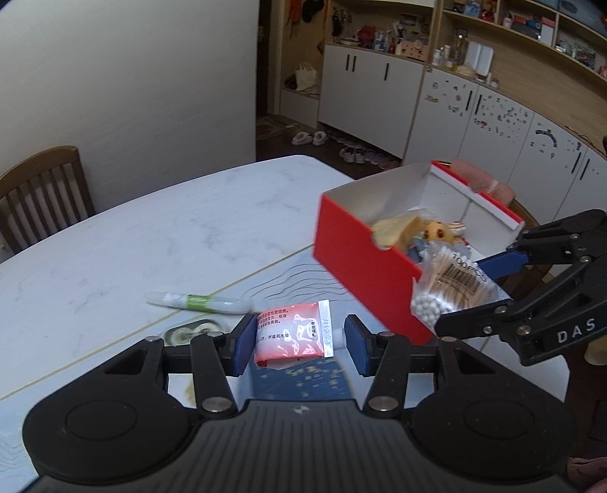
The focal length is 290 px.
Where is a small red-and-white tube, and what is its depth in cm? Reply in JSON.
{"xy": [292, 334], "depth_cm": 13.1}
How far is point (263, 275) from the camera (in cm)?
38.4
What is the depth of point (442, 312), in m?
0.156
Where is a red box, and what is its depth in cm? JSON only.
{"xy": [352, 247], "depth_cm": 33.3}
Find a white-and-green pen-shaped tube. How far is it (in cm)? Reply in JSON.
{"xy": [200, 301], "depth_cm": 32.2}
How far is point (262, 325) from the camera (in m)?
0.139
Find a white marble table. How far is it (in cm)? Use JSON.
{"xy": [159, 242], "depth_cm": 41.3}
